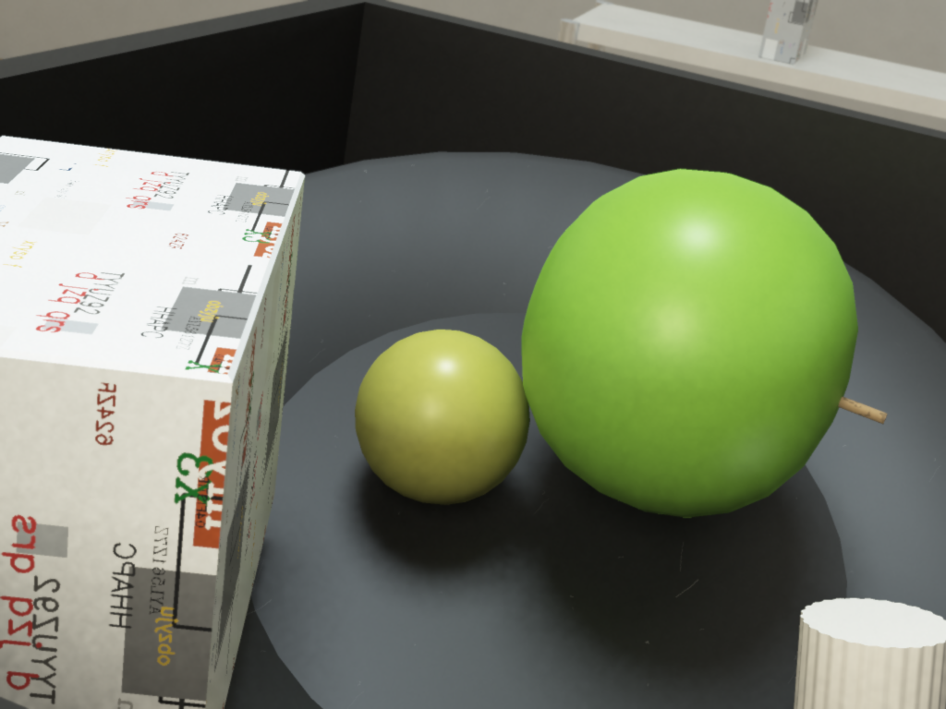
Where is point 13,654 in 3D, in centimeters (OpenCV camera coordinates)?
(-6.7, 4.3, 22.9)

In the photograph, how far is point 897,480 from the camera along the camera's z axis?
0.385 meters

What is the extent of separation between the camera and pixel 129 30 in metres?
4.352

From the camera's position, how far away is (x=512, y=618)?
0.349 m

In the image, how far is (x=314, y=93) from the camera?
511mm

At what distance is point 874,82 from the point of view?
1.630m

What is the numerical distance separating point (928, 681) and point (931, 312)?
0.649 ft

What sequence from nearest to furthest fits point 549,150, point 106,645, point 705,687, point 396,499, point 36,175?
point 106,645 < point 36,175 < point 705,687 < point 396,499 < point 549,150

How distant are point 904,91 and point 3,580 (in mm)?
1502

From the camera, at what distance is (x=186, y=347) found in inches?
8.81

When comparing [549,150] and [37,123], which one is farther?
[549,150]

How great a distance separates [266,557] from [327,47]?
0.704ft

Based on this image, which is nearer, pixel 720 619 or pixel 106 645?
pixel 106 645

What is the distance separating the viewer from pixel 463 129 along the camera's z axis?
0.527 m

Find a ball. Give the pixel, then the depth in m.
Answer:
(442, 416), 0.341 m

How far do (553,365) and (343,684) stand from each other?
3.16 inches

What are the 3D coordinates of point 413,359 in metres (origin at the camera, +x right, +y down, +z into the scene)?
(-0.013, 0.001, 0.347)

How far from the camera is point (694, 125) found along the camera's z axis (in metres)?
0.496
